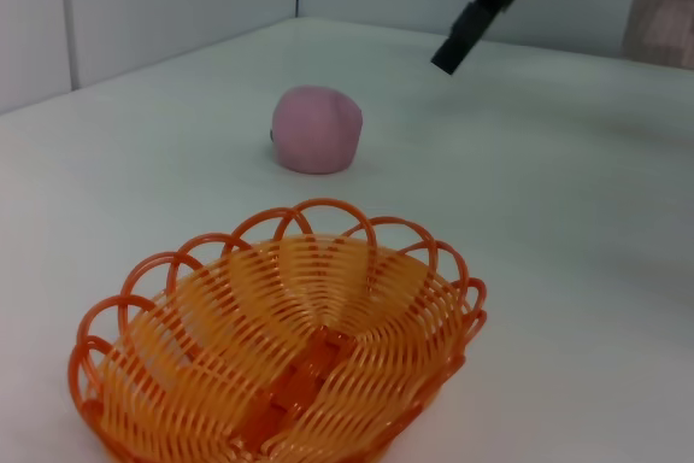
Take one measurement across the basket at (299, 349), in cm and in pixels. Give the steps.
Physical size ≈ 12.7 cm
Edge pixels: (77, 334), (475, 334)
Size in the image = 475 − 77 = 398 px
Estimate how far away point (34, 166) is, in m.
0.447
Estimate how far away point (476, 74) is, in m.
0.672
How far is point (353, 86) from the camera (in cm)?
62.3
